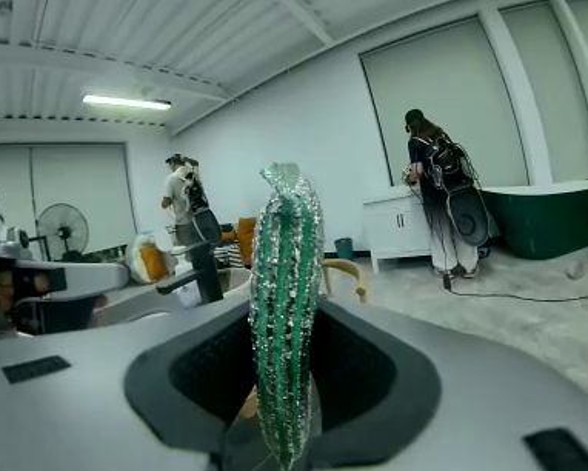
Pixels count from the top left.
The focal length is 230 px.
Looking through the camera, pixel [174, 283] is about 0.50m away.
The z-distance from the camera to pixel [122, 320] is 0.61m.
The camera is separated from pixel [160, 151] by 4.21m.
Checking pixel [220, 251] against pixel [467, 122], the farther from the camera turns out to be pixel [220, 251].
